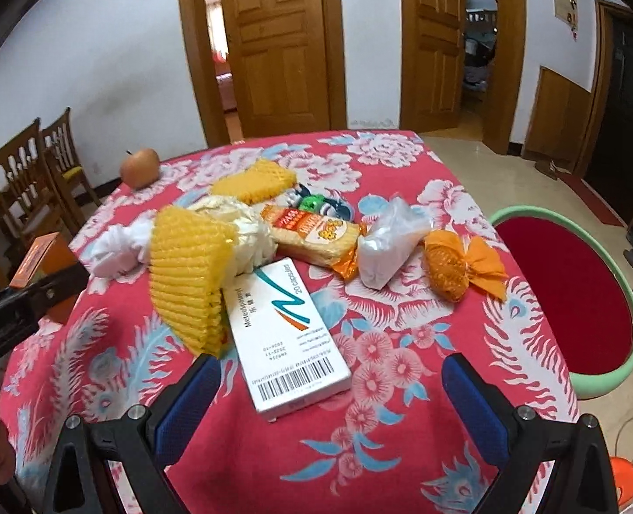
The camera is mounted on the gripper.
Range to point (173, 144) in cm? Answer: approximately 165.7 cm
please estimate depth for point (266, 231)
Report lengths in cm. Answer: approximately 16.6 cm
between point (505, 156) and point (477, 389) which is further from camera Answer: point (505, 156)
